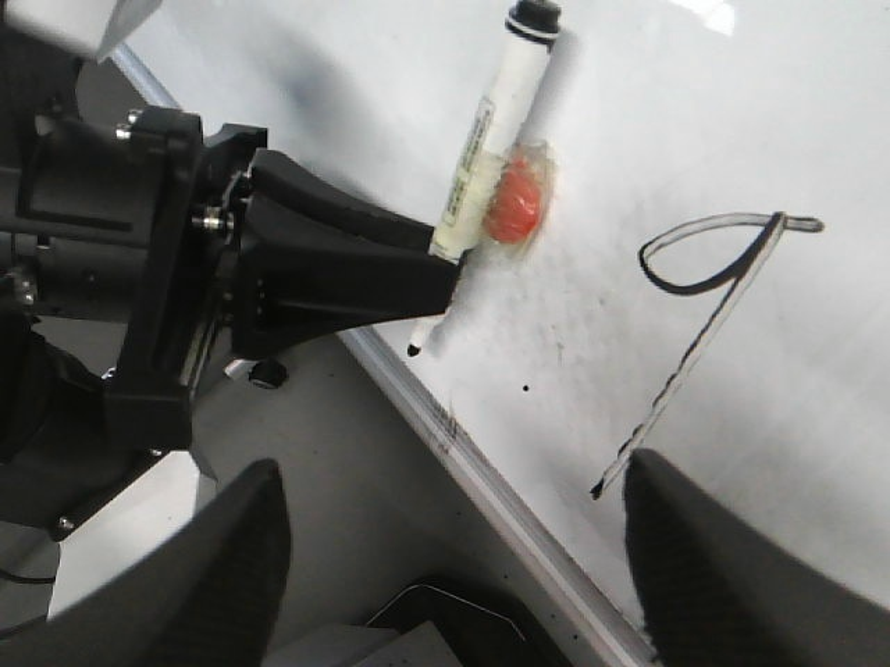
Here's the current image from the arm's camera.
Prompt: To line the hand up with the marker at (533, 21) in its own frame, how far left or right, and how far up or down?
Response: right: 0.9in, then up: 3.2in

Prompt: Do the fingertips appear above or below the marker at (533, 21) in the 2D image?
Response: below

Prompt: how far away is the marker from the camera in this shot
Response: about 7.3in

